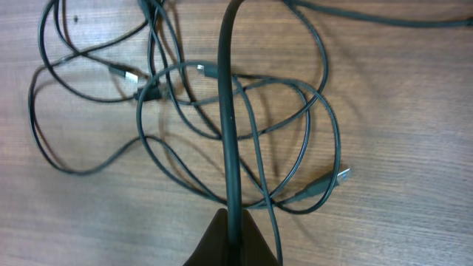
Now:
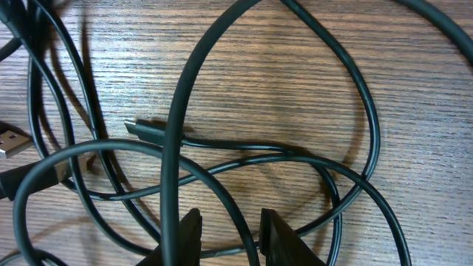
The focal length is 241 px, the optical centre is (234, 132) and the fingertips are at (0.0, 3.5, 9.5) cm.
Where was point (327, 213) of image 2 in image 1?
[301, 109]
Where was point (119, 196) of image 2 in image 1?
[192, 102]
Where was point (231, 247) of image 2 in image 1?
[250, 134]
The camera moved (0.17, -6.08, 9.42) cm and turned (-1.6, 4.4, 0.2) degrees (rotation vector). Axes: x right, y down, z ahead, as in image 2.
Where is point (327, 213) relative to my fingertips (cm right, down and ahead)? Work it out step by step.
Same point in image 1: (301, 109)
Lens distortion: small
With the camera's turn undone = (301, 109) rotated by (1.6, -4.4, -0.2) degrees = (282, 102)
Disparity in y = 102 - 213 = -111 px
Pixels from centre = 102 - 132 = -30 px
Depth = (focal length * move down - pixels from centre * move ahead) / disparity = (241 * (-6.08) - (-30) * 9.42) / (-111) = (-1465.28 - (-282.6)) / (-111) = -1182.68 / (-111) = 10.7 cm
Right of the camera = (x - centre x) * depth / focal length = (327 - 234) * 10.7 / 241 = 4.1 cm
Down from the camera = (y - centre y) * depth / focal length = (213 - 132) * 10.7 / 241 = 3.6 cm
From the fingertips = (right, down, depth) - fingertips = (4.1, 3.6, 10.7) - (0.0, 3.5, 9.5) = (4.1, 0.1, 1.2) cm
Between the fingers? maybe
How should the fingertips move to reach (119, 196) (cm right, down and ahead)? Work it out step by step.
Same point in image 1: (192, 102)
Lens distortion: small
With the camera's turn undone = (192, 102) rotated by (1.6, -4.4, -0.2) degrees = (172, 95)
Disparity in y = 95 - 196 = -101 px
Pixels from centre = 95 - 132 = -37 px
Depth = (focal length * move down - pixels from centre * move ahead) / disparity = (241 * (-6.08) - (-37) * 9.42) / (-101) = (-1465.28 - (-348.54)) / (-101) = -1116.74 / (-101) = 11.1 cm
Right of the camera = (x - centre x) * depth / focal length = (119 - 234) * 11.1 / 241 = -5.3 cm
Down from the camera = (y - centre y) * depth / focal length = (196 - 132) * 11.1 / 241 = 2.9 cm
From the fingertips = (right, down, depth) - fingertips = (-5.3, 2.9, 11.1) - (0.0, 3.5, 9.5) = (-5.3, -0.6, 1.6) cm
Between the fingers? no
